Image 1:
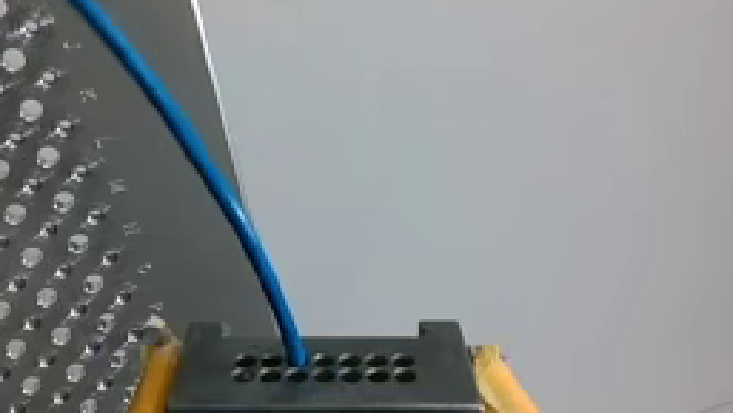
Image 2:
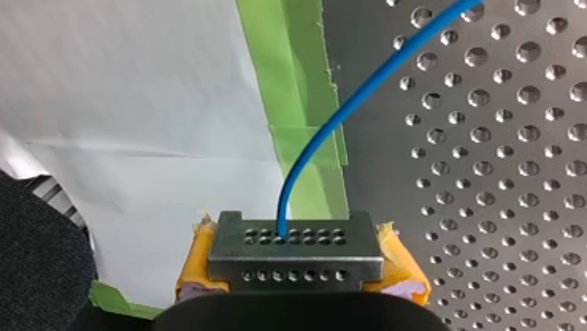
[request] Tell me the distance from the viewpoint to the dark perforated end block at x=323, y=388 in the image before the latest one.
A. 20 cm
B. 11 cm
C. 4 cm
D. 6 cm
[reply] B
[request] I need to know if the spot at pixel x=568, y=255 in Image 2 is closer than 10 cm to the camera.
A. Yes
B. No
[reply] B
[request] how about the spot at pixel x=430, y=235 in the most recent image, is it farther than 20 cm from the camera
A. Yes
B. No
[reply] A
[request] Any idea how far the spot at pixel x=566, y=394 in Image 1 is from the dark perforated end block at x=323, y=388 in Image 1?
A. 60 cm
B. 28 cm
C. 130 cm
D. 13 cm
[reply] C
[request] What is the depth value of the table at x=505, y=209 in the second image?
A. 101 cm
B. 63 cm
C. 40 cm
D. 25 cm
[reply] D
